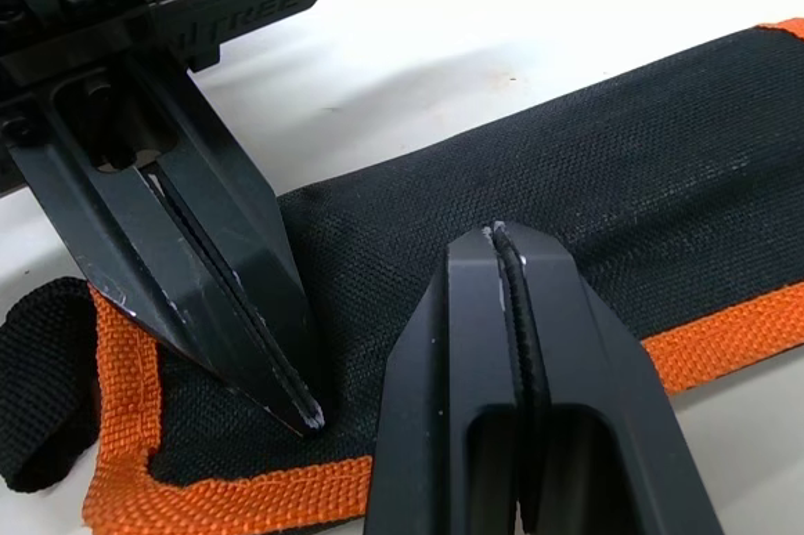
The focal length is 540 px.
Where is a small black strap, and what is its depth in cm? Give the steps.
Position in the image: (42, 389)
Edge pixels: (49, 282), (49, 485)
Apparent span = 485 − 282 = 203 px
True span ≈ 4.0 cm
Depth = focal length × true span / apparent span = 540 × 4.0 / 203 = 10.6 cm
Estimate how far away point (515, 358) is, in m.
0.063
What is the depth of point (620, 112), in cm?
13.2
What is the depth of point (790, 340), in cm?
9.7
